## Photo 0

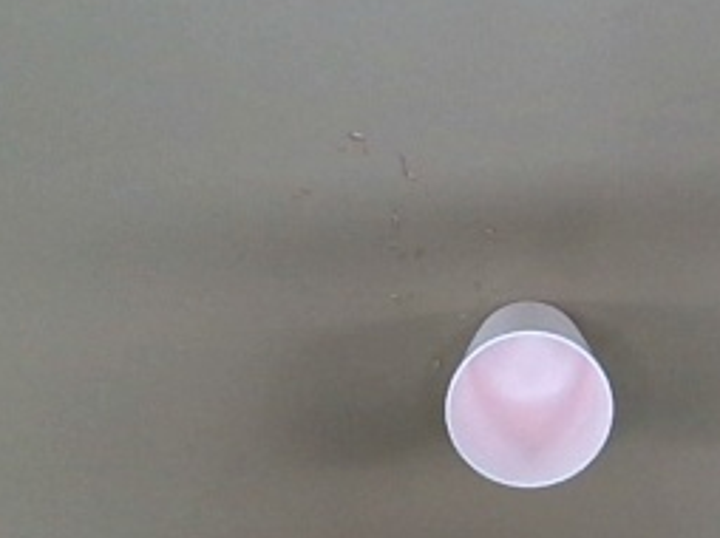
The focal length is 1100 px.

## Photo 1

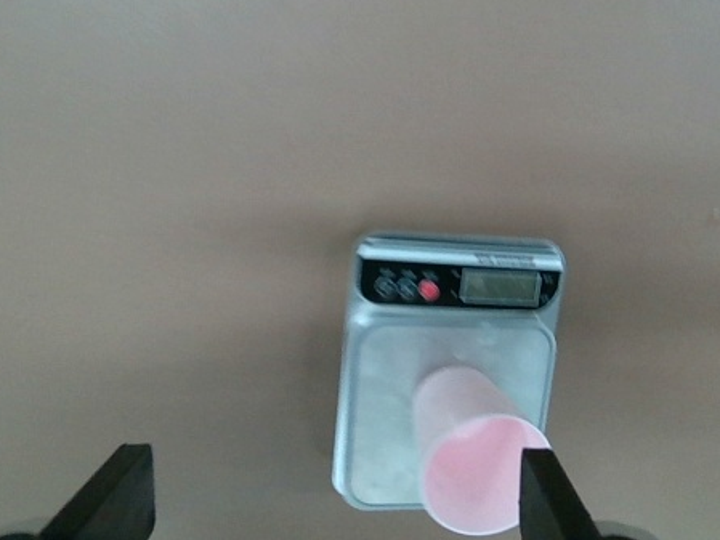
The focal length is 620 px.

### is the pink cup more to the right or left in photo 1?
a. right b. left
a. right

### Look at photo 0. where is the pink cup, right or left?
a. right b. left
a. right

